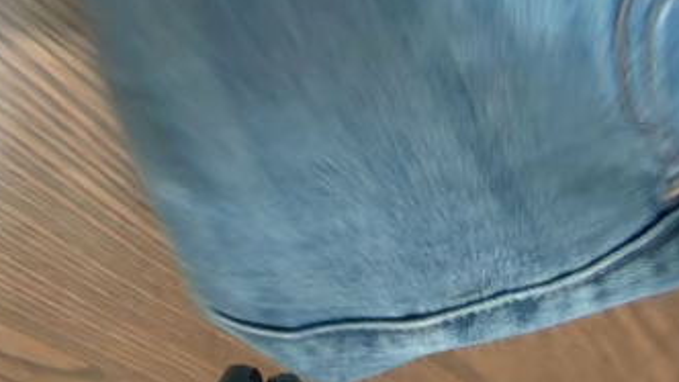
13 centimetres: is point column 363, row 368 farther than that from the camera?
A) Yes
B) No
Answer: A) Yes
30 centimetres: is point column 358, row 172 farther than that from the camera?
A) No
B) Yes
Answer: A) No
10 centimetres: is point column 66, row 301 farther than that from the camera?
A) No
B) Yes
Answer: B) Yes
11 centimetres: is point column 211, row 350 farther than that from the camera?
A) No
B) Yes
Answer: B) Yes
